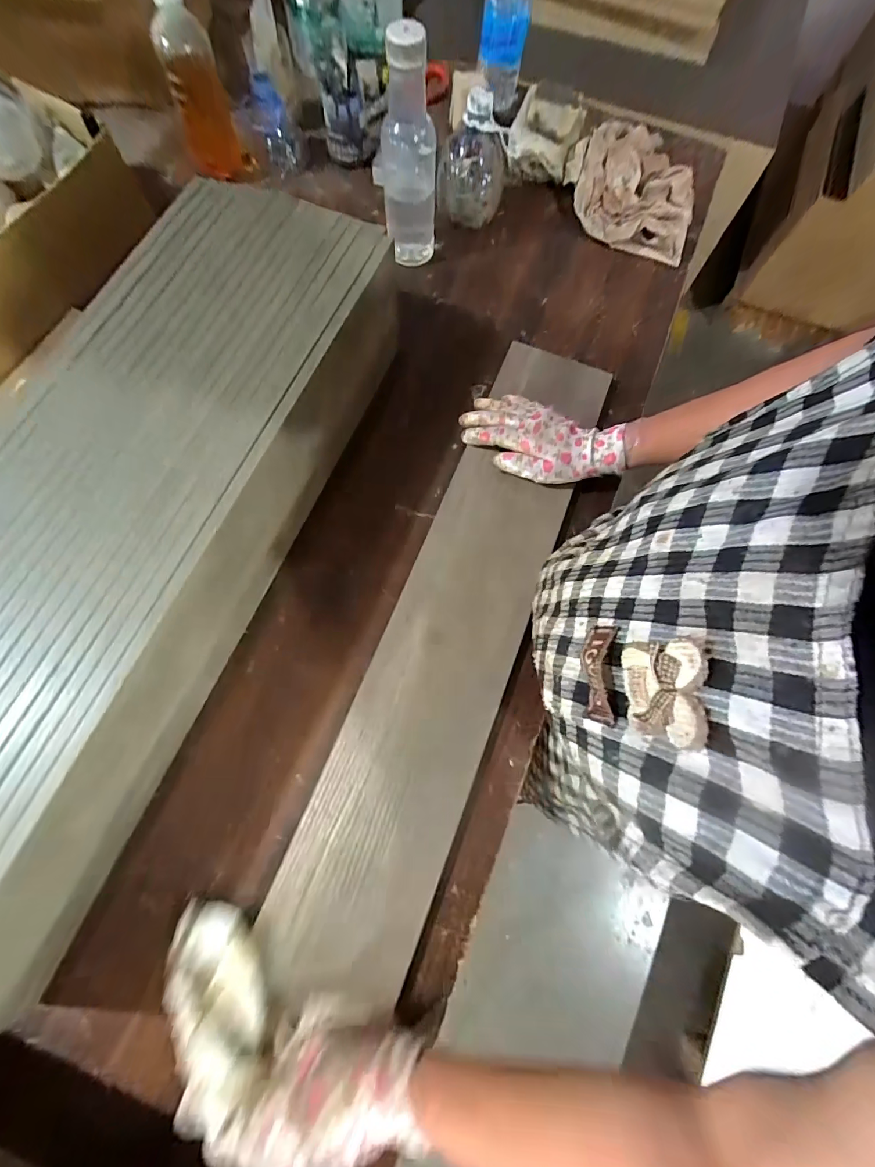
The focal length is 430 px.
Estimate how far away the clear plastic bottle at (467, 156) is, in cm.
57.9
